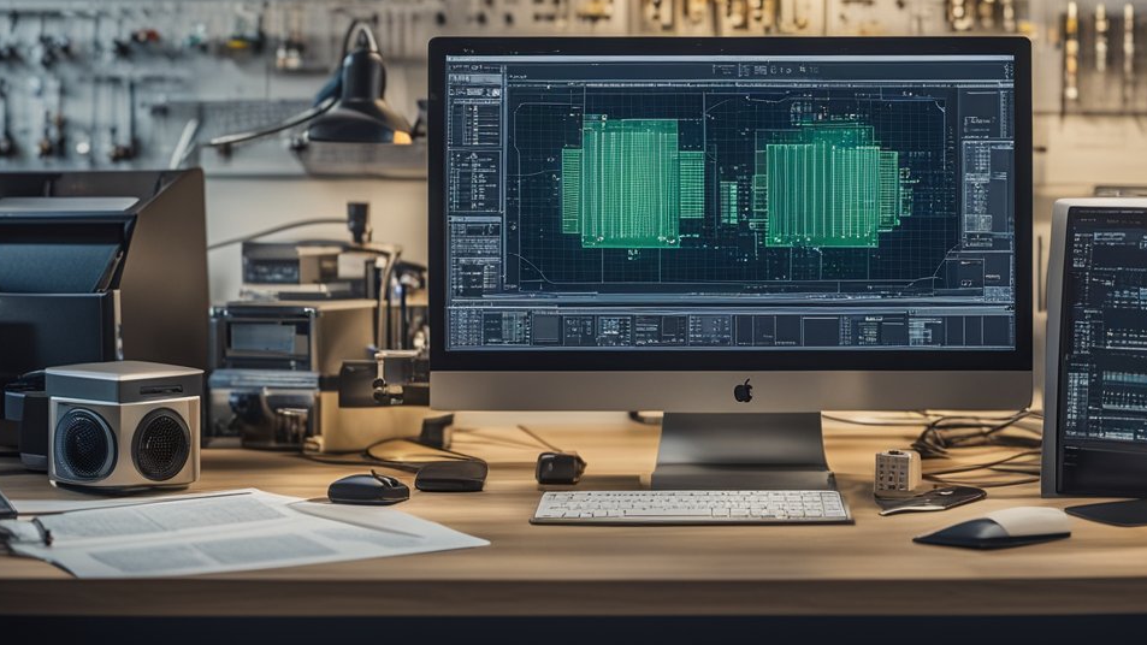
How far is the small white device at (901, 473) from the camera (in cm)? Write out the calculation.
Opposite edges: (897, 449), (897, 498)
Physical size: about 6.7 cm
Size in the image = 498 - 449 = 49 px
Focal length: about 1200 px
Depth = focal length * physical size / size in the image = 1200 * 6.7 / 49 = 164.1 cm
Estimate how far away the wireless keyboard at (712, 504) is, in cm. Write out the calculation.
Opposite edges: (536, 506), (847, 506)
Physical size: about 38.6 cm
Size in the image = 847 - 536 = 311 px
Depth = focal length * physical size / size in the image = 1200 * 38.6 / 311 = 148.9 cm
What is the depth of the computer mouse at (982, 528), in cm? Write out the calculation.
Opposite edges: (915, 543), (1069, 518)
Physical size: about 17.8 cm
Size in the image = sqrt((1069 - 915)^2 + (543 - 518)^2) = 156 px
Depth = focal length * physical size / size in the image = 1200 * 17.8 / 156 = 136.9 cm
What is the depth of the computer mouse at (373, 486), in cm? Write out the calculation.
Opposite edges: (327, 489), (410, 489)
Physical size: about 10.8 cm
Size in the image = 410 - 327 = 83 px
Depth = focal length * physical size / size in the image = 1200 * 10.8 / 83 = 156.1 cm
